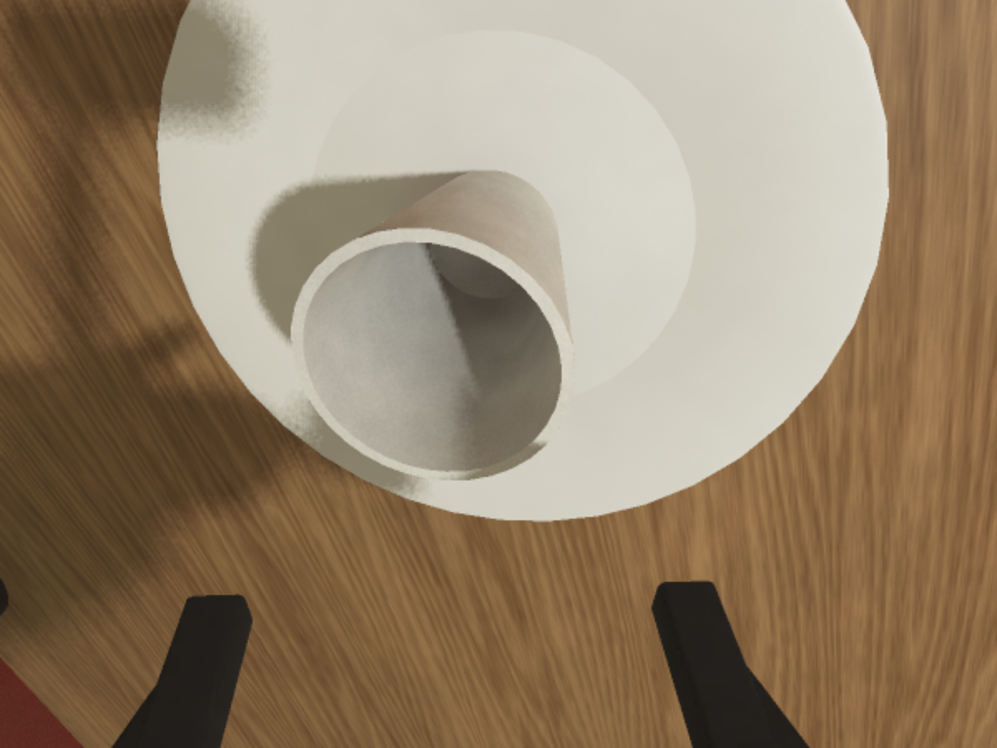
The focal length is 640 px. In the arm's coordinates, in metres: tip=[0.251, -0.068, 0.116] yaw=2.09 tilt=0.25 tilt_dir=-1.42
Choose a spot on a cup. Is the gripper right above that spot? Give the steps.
Cup: pixel (442, 333)
Going straight down, the gripper lands at: (538, 271)
Gap right in the image: about -0.028 m
Gap up in the image: about -0.013 m
Image right, in the arm's axes = (cos(yaw), sin(yaw)) = (cos(2.09), sin(2.09)) = (-0.496, 0.868)
Image up, in the arm's axes = (-sin(yaw), cos(yaw)) = (-0.868, -0.496)
Move = gap right * image right + gap up * image up = -0.028 * (-0.496, 0.868) + (-0.013) * (-0.868, -0.496) = (0.025, -0.018) m
New position = tip + move = (0.251, -0.068) + (0.025, -0.018) = (0.276, -0.086) m
Distance to move = sqrt(0.025^2 + (-0.018)^2) = 0.031 m
Lined up (within 0.02 m)? 0.031 >= 0.02, so no
